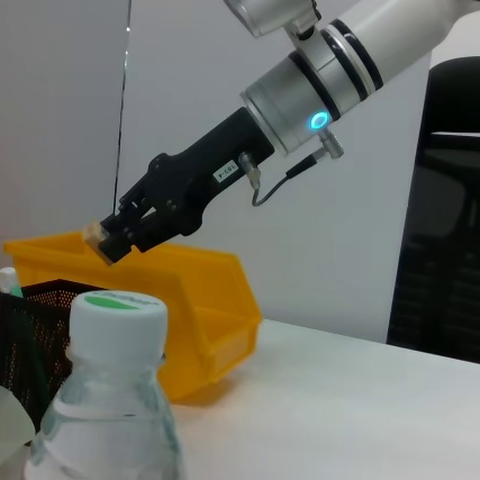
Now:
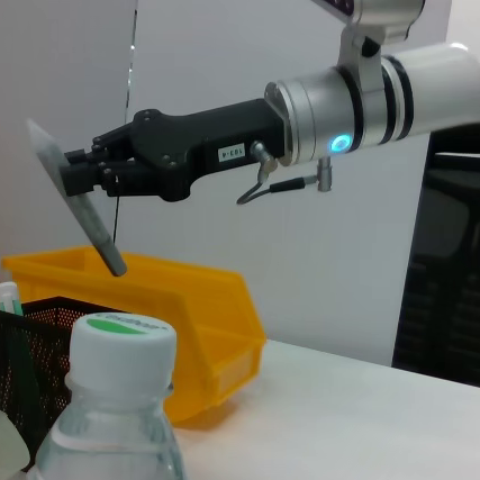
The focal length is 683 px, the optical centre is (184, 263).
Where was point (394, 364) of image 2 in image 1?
[388, 341]
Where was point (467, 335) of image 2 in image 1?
[463, 312]
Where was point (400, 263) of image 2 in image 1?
[394, 242]
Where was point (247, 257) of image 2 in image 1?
[244, 239]
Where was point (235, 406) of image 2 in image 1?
[232, 383]
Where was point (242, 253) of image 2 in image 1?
[239, 235]
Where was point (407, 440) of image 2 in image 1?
[398, 413]
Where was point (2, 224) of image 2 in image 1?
[3, 209]
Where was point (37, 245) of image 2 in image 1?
[37, 230]
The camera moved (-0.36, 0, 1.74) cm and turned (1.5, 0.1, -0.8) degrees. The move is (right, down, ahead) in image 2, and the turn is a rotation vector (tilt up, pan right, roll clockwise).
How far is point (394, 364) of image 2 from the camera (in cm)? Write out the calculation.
Same point in image 1: (388, 341)
Lens distortion: small
Corrected for the turn = (388, 341) rotated by (-1.5, -0.1, 0.8) degrees = (386, 362)
Disparity in x = 386 - 394 = -8 px, too small to triangulate
Depth by eye: about 176.3 cm
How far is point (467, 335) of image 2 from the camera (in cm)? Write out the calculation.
Same point in image 1: (463, 312)
Lens distortion: small
Corrected for the turn = (463, 312) rotated by (-1.5, -0.1, 0.8) degrees = (461, 334)
Disparity in x = 461 - 467 = -6 px, too small to triangulate
Depth by eye: about 163.7 cm
